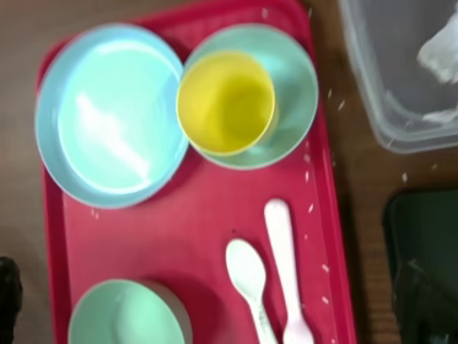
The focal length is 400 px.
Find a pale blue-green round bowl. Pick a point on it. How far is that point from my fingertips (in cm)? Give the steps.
Where the fingertips would meet: pixel (205, 277), depth ≈ 9.5 cm
Pale blue-green round bowl: pixel (109, 138), depth ≈ 42.4 cm
Ahead = object depth − fingertip depth = 42.4 − 9.5 = 32.9 cm
Right of the fingertips ≈ -10.2 cm
Down from the fingertips ≈ -2.8 cm
Distance = √(ahead² + right² + down²) = √(32.9² + (-10.2)² + (-2.8)²) = 34.6 cm
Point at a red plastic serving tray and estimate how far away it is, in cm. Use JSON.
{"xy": [159, 241], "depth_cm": 39.9}
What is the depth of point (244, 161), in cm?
32.9
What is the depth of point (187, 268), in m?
0.39
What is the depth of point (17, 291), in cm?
9.5
